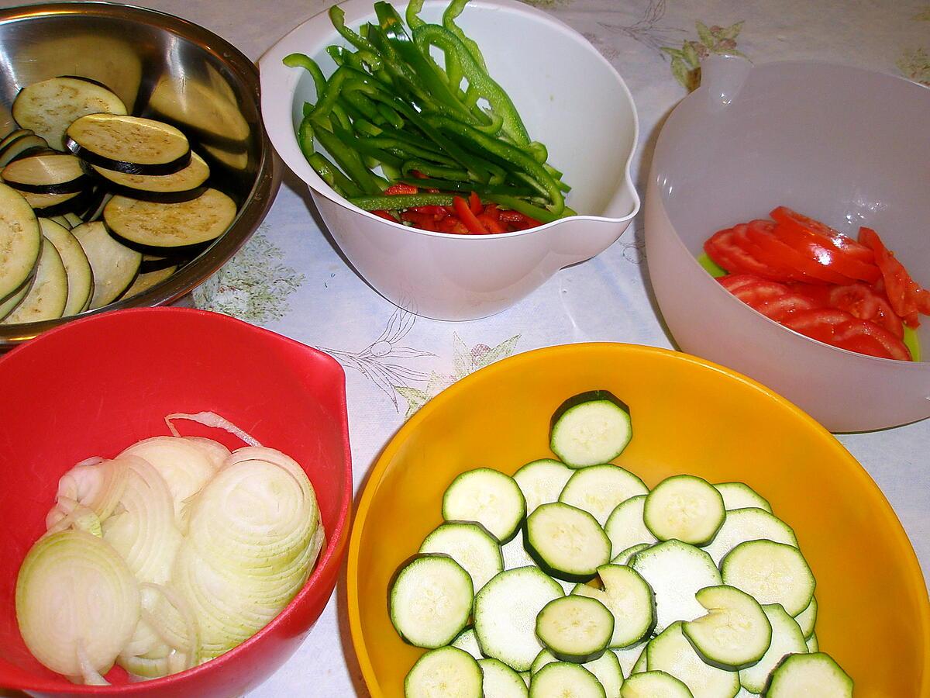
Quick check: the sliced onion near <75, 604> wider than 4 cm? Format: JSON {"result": true}
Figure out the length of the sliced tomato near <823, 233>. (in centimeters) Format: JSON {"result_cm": 7.2}
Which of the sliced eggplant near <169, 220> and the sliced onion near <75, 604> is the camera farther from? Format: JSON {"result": "sliced eggplant"}
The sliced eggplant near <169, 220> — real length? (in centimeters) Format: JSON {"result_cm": 8.2}
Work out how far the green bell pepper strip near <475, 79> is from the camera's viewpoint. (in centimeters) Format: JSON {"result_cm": 68.0}
